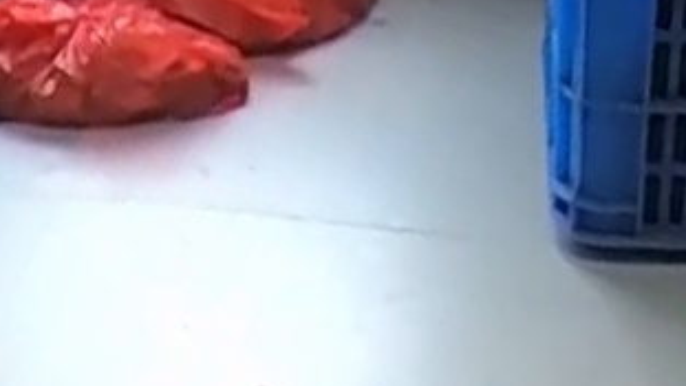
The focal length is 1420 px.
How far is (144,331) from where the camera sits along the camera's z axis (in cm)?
90.1

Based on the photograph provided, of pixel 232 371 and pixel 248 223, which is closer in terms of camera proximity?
pixel 232 371

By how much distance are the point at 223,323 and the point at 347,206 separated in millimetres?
158

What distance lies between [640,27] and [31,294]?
432mm

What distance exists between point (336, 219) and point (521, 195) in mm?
139

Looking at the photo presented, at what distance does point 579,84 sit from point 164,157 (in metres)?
0.353

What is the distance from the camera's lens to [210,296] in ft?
3.056

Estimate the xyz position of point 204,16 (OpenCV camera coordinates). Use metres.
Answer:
(-0.128, -0.163, 1.308)

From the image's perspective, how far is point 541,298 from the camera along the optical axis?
90.9 cm

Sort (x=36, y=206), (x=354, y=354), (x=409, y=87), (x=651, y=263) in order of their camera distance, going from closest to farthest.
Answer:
(x=354, y=354) < (x=651, y=263) < (x=36, y=206) < (x=409, y=87)

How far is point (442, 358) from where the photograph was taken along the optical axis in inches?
33.02

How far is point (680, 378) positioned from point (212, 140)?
0.452m

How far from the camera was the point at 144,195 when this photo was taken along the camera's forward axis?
1059 mm

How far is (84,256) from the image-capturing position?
99.4cm

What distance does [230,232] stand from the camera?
1.003 metres

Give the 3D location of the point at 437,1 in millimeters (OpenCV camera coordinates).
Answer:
(90, -183, 1368)

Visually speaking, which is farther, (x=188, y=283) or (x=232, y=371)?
(x=188, y=283)

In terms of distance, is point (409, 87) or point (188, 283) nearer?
point (188, 283)

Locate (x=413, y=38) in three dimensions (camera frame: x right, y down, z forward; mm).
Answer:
(63, -138, 1277)

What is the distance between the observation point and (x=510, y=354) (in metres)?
0.846

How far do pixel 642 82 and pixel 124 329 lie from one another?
35.9 cm

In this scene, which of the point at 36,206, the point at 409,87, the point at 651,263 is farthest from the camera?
the point at 409,87

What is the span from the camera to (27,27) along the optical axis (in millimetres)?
1212
